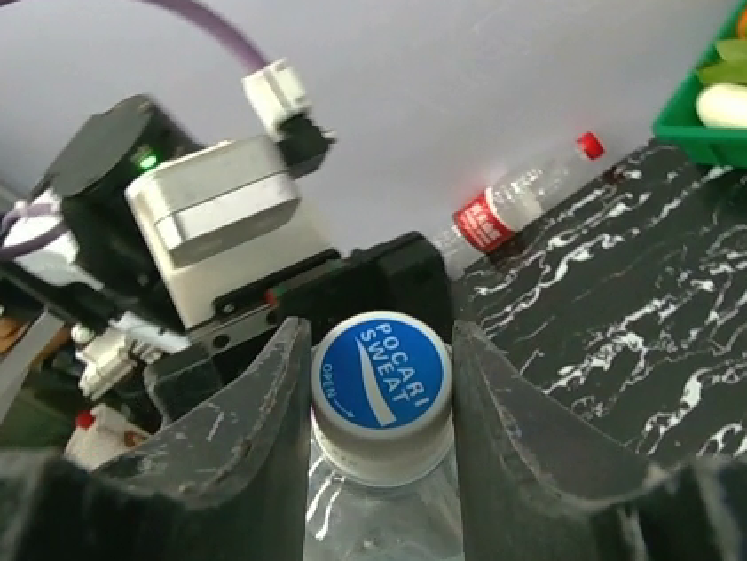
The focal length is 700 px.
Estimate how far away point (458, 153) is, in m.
0.823
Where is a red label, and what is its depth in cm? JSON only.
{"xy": [474, 221], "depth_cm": 82.8}
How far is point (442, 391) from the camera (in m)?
0.100
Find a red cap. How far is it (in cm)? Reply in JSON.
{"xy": [589, 142], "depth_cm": 78.6}
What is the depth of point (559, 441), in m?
0.083
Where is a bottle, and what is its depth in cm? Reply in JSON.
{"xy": [542, 185], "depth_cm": 82.2}
